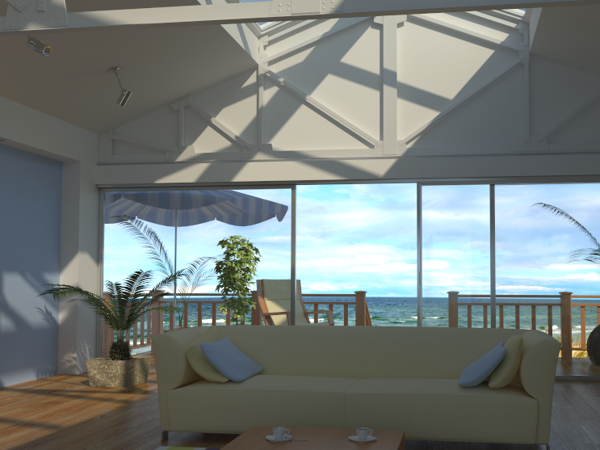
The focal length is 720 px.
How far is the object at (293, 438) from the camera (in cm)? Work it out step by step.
Endpoints: (284, 437), (307, 440)
Real size ≈ 11.2 cm
Size in the image = sqrt((307 - 284)^2 + (440 - 437)^2) = 23 px
Distance = focal length * real size / size in the image = 720 * 11.2 / 23 = 350.6 cm
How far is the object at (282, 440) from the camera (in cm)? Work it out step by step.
Endpoints: (265, 439), (292, 438)
Real size ≈ 12.9 cm
Size in the image = sqrt((292 - 265)^2 + (439 - 438)^2) = 27 px
Distance = focal length * real size / size in the image = 720 * 12.9 / 27 = 344.0 cm
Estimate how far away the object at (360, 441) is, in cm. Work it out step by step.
Endpoints: (348, 438), (376, 439)
Real size ≈ 13.4 cm
Size in the image = sqrt((376 - 348)^2 + (439 - 438)^2) = 28 px
Distance = focal length * real size / size in the image = 720 * 13.4 / 28 = 344.6 cm
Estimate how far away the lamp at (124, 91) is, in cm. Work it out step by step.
Endpoints: (116, 66), (124, 106)
Real size ≈ 36.7 cm
Size in the image = sqrt((124 - 116)^2 + (106 - 66)^2) = 41 px
Distance = focal length * real size / size in the image = 720 * 36.7 / 41 = 644.5 cm
